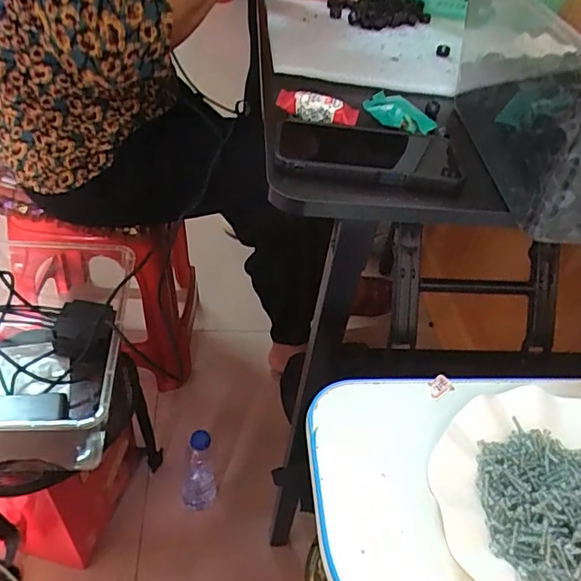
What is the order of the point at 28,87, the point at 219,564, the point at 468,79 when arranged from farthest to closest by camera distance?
the point at 219,564 → the point at 28,87 → the point at 468,79

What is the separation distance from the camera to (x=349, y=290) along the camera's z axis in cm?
126.1

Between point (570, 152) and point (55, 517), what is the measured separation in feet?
2.79

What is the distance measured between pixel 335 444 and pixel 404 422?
0.06m

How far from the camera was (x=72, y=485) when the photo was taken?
31.08 inches

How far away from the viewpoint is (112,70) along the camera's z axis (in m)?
0.50

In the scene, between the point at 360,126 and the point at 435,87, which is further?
the point at 435,87

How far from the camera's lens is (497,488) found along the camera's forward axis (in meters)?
0.34

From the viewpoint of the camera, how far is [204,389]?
119.9 centimetres

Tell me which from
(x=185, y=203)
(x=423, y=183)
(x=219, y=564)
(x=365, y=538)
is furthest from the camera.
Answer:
(x=219, y=564)

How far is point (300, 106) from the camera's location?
493 millimetres

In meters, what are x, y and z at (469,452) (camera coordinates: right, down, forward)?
(0.125, 0.113, 0.362)

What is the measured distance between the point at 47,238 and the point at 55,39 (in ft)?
1.49

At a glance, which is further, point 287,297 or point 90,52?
point 287,297

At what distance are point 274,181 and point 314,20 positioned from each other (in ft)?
1.20

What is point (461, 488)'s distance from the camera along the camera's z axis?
34.2cm

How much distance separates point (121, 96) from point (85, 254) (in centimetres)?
62.3

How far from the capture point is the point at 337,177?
1.440ft

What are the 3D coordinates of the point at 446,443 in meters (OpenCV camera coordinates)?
(0.108, 0.105, 0.358)

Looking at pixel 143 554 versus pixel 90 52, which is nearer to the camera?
pixel 90 52

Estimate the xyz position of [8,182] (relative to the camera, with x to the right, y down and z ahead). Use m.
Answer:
(-0.478, -0.183, 0.881)

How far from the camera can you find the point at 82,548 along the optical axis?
863 mm

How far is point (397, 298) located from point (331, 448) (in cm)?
25.5
